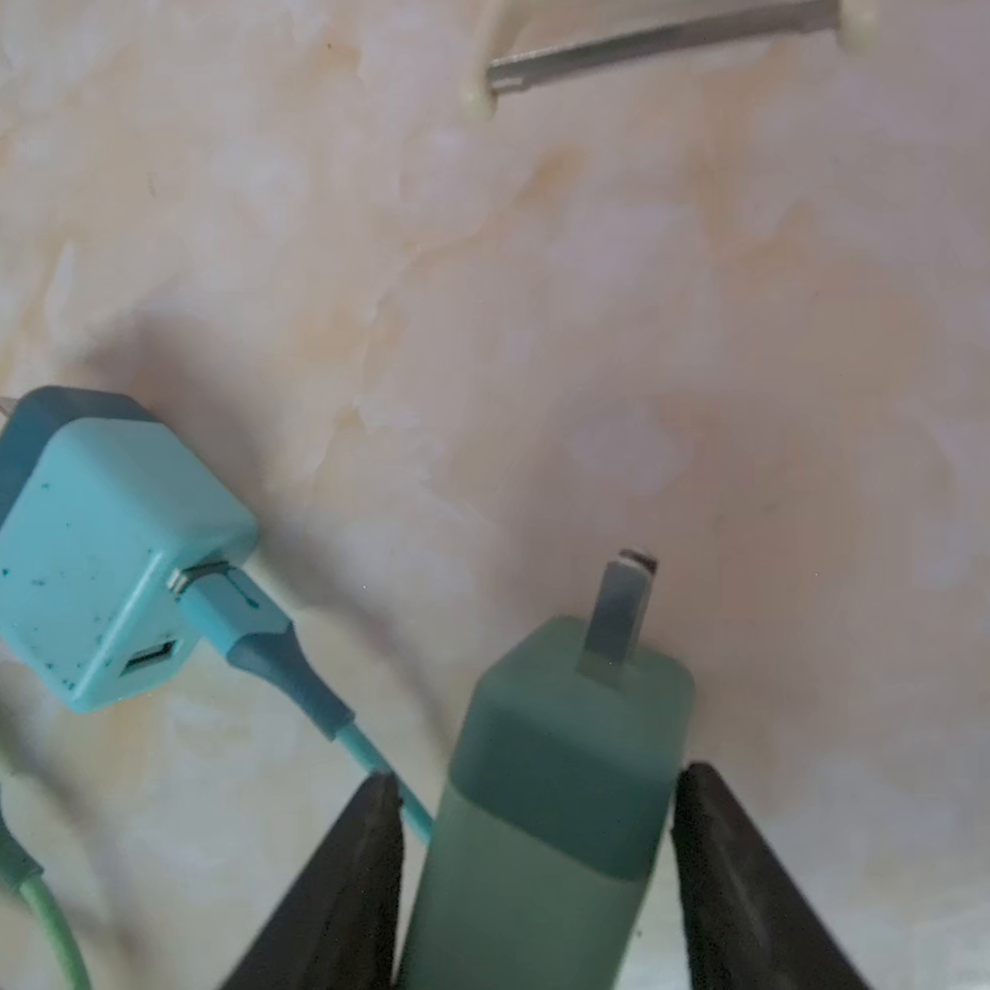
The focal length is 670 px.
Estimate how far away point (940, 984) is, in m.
0.101
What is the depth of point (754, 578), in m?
0.112
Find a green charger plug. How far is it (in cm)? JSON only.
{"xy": [566, 765], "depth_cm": 7.7}
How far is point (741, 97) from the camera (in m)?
0.119
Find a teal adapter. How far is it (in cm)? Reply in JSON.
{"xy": [99, 540], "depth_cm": 11.9}
